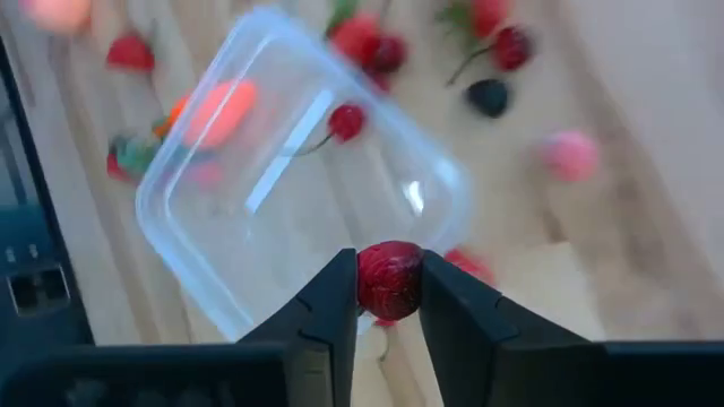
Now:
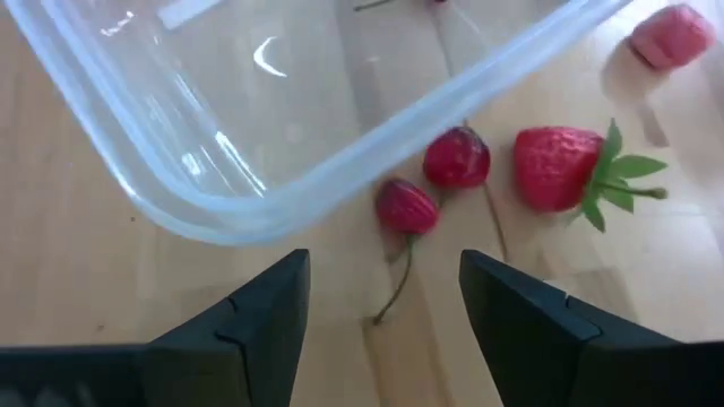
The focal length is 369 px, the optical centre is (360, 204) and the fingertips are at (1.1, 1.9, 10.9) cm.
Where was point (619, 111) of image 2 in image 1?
[513, 213]
